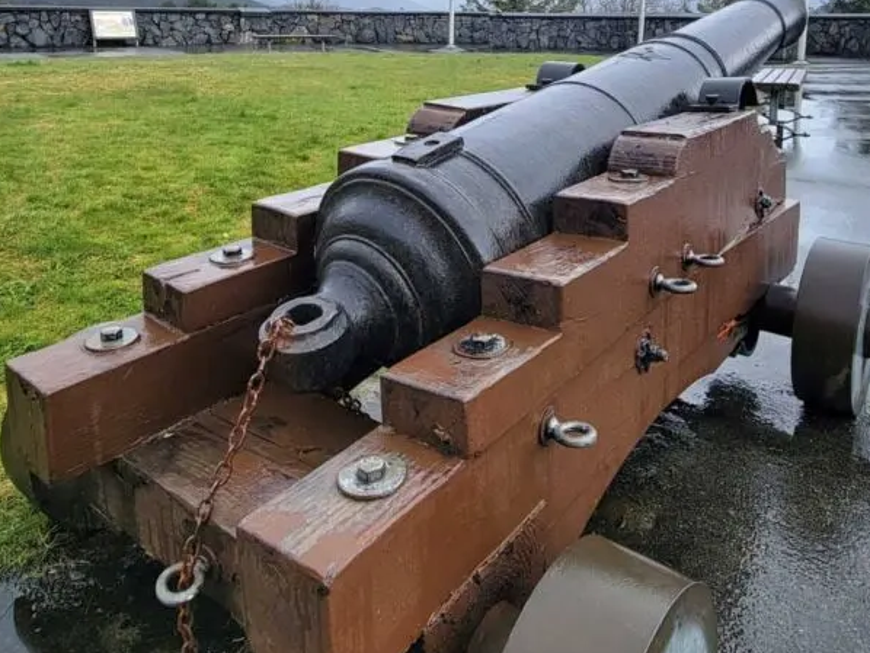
I'd like to know the width of the metal cannon wheel at column 835, row 326. (in metres)
Answer: 0.19
The metal cannon wheel at column 835, row 326 — how long is it (metres)?
Answer: 0.44
For this photo, is the black cannon barrel or the metal cannon wheel at column 835, row 326 closer to the camera?
Answer: black cannon barrel
What's the length of the vector from the metal cannon wheel at column 835, row 326 to the black cannon barrel at column 493, row 191 (metres)?
Answer: 1.06
